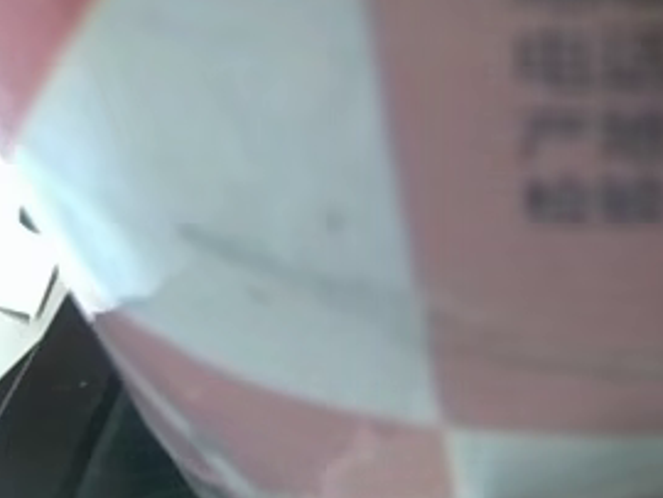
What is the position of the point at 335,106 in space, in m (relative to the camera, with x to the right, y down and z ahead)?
(0.000, -0.007, 0.045)

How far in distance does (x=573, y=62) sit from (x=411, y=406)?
0.075 feet

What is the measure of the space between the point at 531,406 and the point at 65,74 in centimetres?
3.0

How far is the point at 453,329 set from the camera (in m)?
0.050

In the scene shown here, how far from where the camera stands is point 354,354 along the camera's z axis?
54 millimetres

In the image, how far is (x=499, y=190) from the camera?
0.146 ft

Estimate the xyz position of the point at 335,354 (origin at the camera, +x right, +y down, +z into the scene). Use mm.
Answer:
(0, 6, 55)

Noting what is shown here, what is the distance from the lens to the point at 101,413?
0.065m

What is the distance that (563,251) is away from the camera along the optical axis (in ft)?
0.151

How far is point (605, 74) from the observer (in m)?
0.041

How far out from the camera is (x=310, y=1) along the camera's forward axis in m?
0.042

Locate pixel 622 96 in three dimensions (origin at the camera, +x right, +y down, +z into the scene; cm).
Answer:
(1.3, -0.7, 4.1)

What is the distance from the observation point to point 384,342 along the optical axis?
0.053m

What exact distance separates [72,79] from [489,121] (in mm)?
22

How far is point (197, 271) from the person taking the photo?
0.056 metres
